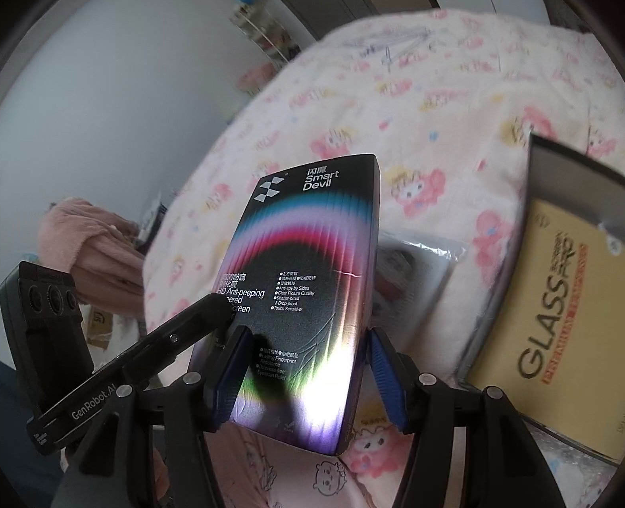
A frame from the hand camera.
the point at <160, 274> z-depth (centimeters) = 53.7
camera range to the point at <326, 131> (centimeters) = 42.5
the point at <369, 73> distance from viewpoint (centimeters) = 47.2
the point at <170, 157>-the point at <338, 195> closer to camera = point at <338, 195>
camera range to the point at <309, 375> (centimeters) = 9.9
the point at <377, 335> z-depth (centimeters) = 10.5
